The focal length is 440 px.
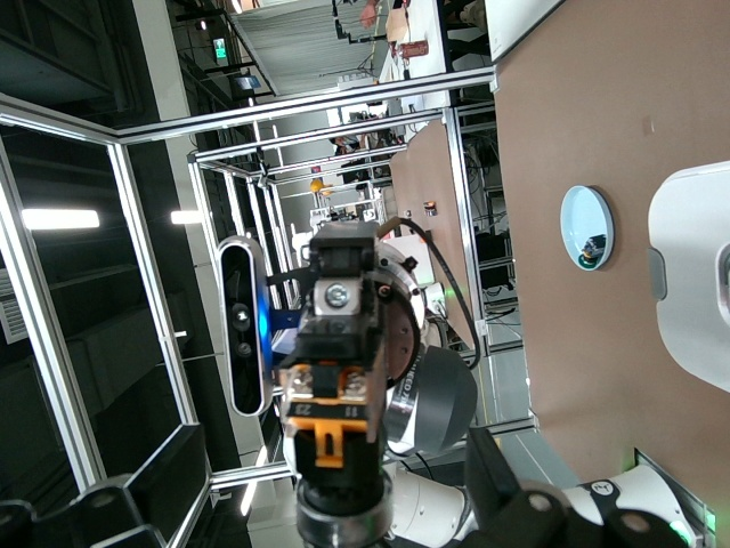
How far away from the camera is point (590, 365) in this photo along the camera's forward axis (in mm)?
1057

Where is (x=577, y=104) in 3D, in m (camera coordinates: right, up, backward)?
(0.438, 0.357, -0.913)

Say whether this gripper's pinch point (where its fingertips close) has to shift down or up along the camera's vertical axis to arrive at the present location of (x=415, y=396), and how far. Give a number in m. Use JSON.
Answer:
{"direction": "down", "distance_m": 0.046}

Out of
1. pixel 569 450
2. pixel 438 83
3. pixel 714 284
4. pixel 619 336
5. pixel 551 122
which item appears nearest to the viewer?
pixel 714 284

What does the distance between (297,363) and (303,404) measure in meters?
0.019

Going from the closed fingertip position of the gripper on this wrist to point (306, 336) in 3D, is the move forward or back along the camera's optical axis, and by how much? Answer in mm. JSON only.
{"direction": "forward", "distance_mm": 43}

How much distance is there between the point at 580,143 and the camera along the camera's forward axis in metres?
0.929

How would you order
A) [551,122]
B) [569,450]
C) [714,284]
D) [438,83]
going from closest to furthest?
[714,284]
[551,122]
[569,450]
[438,83]

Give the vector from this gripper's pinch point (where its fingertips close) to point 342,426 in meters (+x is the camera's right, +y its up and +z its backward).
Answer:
(0.000, -0.004, -0.024)

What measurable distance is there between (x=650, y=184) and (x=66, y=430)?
1209 mm

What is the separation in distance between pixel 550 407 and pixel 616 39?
101.3 cm

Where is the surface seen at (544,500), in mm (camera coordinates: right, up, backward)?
(42, -53, -103)

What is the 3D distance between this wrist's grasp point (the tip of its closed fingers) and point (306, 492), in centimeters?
6.2

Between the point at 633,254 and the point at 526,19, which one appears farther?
the point at 526,19

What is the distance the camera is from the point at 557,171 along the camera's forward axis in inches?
41.42

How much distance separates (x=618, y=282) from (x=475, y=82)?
835 millimetres

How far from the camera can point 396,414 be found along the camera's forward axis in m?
0.391

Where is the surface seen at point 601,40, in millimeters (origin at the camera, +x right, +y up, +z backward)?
(427, 430, -798)

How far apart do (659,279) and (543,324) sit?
787 millimetres

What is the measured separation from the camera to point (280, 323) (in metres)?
0.304

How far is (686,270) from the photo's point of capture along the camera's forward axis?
486mm

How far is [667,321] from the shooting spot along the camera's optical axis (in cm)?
53.2

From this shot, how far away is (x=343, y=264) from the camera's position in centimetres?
22.6

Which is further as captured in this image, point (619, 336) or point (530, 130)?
point (530, 130)

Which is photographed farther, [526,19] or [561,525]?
[526,19]

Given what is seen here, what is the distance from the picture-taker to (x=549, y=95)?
102.6 cm

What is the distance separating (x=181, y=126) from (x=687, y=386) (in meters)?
1.478
